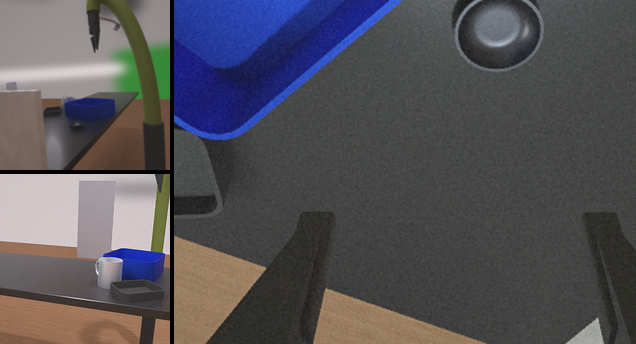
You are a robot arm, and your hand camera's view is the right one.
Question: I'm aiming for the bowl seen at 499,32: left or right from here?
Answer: right

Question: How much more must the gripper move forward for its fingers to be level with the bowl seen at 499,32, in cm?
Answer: 37.8

